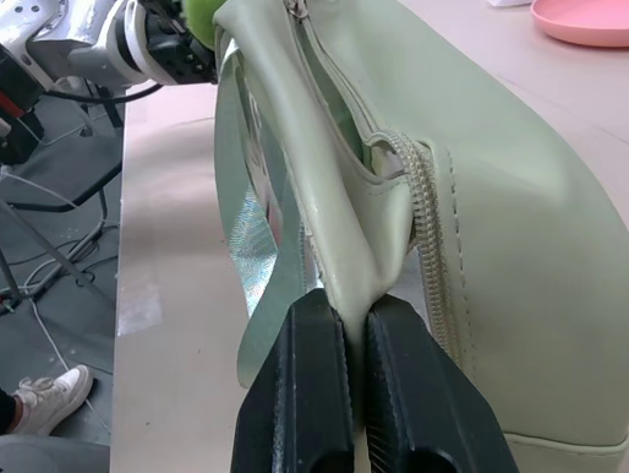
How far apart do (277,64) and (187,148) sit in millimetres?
388

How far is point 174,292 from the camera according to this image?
32.1 cm

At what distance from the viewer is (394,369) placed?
6.8 cm

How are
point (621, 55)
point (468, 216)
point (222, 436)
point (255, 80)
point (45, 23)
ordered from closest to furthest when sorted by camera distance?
point (468, 216) < point (255, 80) < point (222, 436) < point (45, 23) < point (621, 55)

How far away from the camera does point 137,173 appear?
1.537 feet

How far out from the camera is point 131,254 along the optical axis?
363mm

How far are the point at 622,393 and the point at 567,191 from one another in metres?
0.05

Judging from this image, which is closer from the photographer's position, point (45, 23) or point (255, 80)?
point (255, 80)

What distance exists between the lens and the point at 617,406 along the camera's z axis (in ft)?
0.40

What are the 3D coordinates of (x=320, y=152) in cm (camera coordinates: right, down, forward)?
(0.1, -1.7, 9.8)

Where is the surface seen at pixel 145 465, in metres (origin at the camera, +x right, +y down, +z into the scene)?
(-0.082, 0.111, 0.226)

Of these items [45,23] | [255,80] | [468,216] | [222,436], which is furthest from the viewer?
[45,23]

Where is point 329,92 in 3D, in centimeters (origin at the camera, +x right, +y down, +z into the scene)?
(0.4, -4.1, 14.1)

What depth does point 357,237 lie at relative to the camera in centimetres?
8.7

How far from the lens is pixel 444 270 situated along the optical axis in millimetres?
99

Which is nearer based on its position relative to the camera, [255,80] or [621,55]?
[255,80]

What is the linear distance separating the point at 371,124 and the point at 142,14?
10.46 inches

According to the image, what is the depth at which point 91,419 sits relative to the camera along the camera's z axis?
1.12 metres

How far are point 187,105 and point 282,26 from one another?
1.487 feet

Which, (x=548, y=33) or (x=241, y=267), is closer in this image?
(x=241, y=267)

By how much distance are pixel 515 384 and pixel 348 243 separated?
0.186 feet

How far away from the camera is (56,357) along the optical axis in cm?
129.1

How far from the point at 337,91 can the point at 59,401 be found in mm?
1218
